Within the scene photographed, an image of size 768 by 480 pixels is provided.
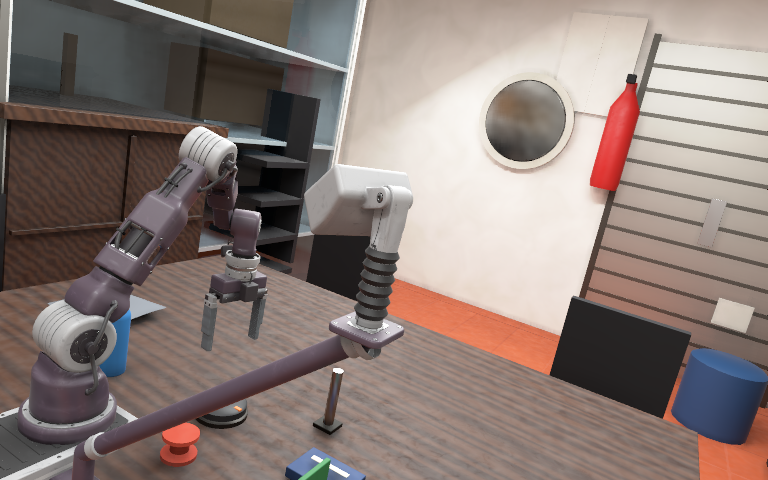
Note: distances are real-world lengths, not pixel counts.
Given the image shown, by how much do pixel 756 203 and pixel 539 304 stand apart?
1763mm

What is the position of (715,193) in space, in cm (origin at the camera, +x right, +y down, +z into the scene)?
(244.1, -34.2, 405.0)

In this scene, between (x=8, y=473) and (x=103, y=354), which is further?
(x=103, y=354)

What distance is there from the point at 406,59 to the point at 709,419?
3.755 metres

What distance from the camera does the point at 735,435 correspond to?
10.986 feet

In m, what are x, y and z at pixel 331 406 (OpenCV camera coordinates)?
(-0.117, 0.371, 1.224)

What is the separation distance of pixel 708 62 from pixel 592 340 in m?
2.930

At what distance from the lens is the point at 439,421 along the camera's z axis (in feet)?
4.515

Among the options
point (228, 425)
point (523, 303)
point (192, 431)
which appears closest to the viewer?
point (192, 431)

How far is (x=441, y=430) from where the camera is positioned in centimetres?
133.7

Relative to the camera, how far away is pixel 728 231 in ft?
13.224

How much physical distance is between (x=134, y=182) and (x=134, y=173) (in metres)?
0.041

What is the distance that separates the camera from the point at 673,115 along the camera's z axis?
4130mm

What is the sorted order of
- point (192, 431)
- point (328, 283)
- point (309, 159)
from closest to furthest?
1. point (192, 431)
2. point (328, 283)
3. point (309, 159)

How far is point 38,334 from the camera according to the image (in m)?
0.770

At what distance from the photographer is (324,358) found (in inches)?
22.08

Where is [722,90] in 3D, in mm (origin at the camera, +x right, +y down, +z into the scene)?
(2441, -1078, 3967)

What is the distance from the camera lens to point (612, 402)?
168.6cm

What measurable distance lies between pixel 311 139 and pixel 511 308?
2.572 meters

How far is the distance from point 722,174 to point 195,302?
152.06 inches

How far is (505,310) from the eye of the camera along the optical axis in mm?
4926

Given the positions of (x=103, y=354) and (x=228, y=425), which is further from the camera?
(x=228, y=425)
